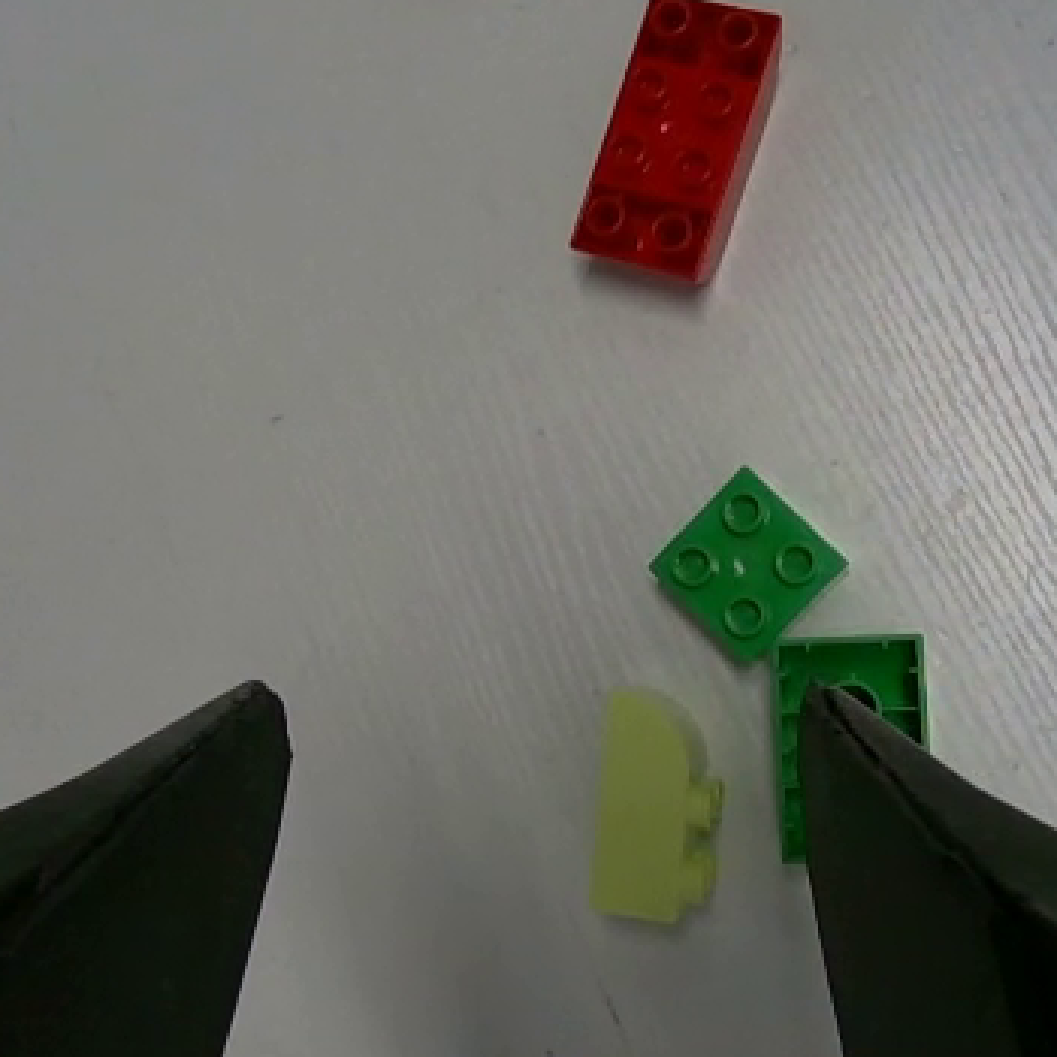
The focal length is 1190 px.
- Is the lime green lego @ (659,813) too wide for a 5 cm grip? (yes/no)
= no
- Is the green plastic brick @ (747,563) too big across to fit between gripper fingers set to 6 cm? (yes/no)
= no
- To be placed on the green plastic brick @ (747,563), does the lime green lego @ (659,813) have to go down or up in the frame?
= up
